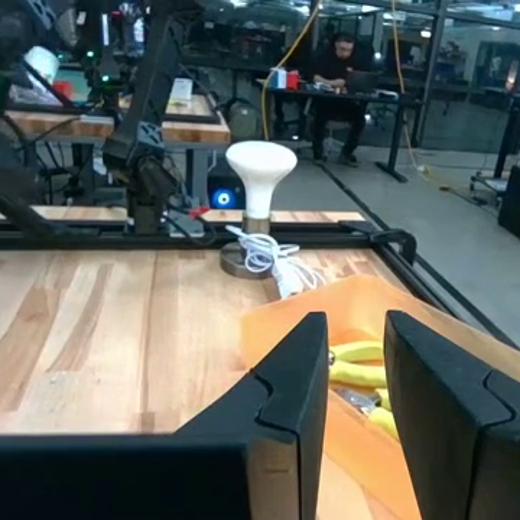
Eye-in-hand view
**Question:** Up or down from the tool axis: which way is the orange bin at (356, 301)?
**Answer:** down

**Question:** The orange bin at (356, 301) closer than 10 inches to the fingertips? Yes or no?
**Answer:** no

